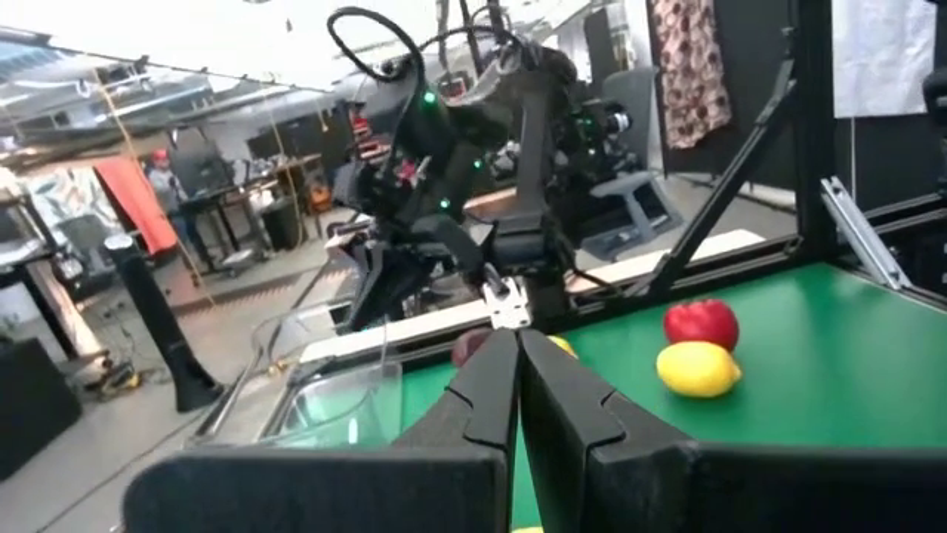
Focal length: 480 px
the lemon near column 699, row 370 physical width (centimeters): 4.9
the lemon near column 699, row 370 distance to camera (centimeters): 42.7
